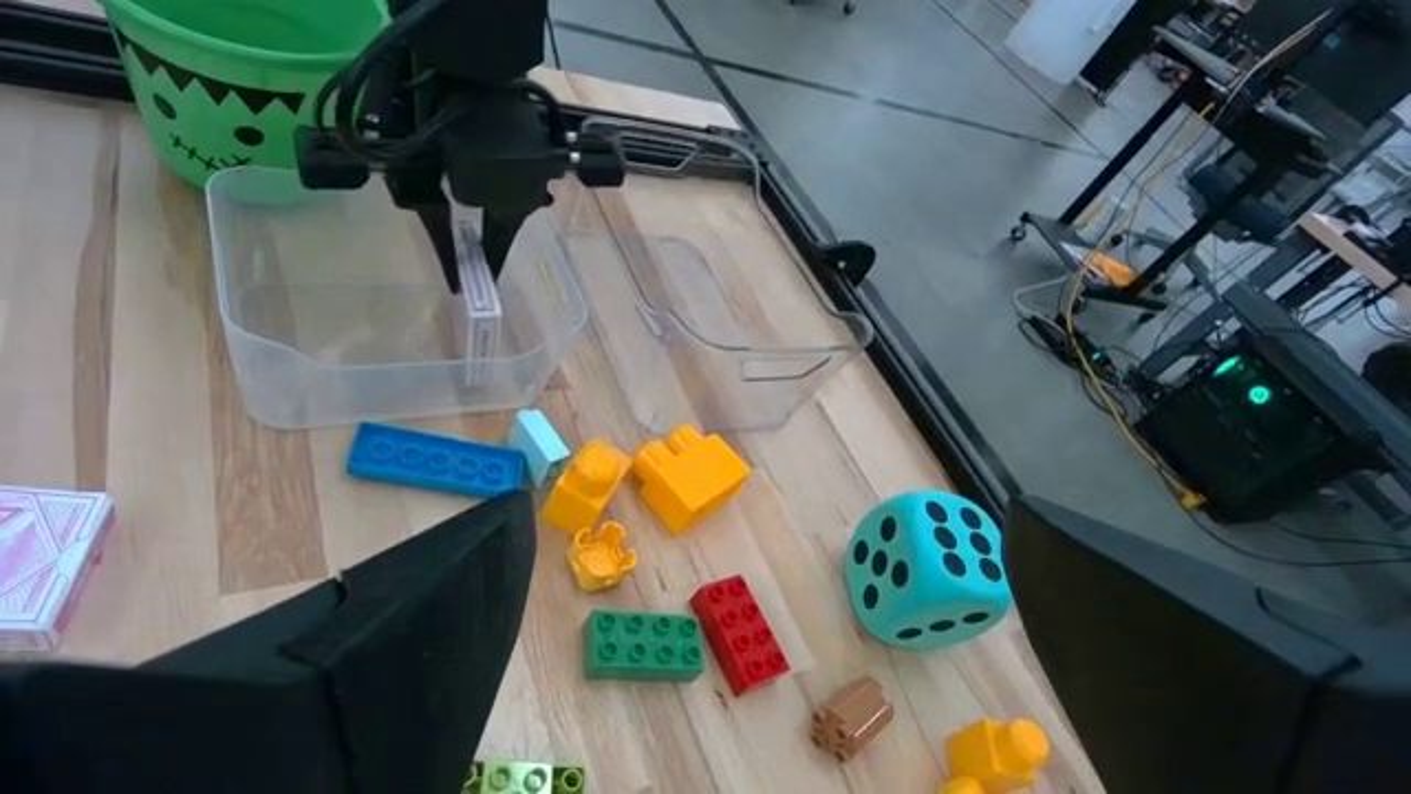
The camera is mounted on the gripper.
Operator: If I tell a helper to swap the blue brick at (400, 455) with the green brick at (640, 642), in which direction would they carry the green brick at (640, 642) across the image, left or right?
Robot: Left.
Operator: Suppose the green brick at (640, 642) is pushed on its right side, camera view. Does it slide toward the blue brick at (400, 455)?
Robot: Yes.
